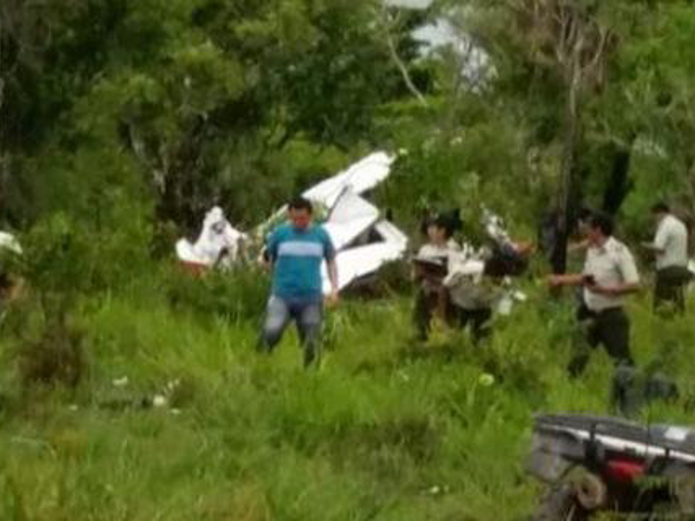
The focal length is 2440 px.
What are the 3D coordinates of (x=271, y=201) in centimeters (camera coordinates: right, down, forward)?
(-153, -119, 4890)

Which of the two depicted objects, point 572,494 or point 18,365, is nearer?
point 572,494

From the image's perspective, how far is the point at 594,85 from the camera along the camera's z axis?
36055 mm

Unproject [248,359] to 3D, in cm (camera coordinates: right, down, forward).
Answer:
(-66, 66, 1623)

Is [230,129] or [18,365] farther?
[230,129]

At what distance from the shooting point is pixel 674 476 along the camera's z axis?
9.60m

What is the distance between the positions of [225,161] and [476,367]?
33.2 meters

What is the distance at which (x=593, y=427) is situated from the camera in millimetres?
9796

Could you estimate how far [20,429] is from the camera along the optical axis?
41.8 feet

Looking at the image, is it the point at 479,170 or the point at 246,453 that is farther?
the point at 479,170

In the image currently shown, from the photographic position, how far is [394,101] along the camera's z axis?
187ft

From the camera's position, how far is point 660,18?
122 feet

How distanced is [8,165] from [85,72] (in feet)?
8.00

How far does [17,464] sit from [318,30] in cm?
3888

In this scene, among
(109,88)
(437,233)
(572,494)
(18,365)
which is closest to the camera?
(572,494)

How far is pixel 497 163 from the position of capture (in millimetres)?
38860

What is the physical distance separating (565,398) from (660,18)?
23012 mm

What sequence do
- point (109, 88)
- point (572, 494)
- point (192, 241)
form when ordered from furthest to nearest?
1. point (109, 88)
2. point (192, 241)
3. point (572, 494)

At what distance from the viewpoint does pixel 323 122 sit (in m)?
52.3

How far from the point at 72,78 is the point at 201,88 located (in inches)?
96.6

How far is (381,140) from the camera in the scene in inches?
2068

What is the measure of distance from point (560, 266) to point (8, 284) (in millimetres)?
15586

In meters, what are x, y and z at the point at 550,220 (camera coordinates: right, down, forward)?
(2.96, -0.58, 35.52)
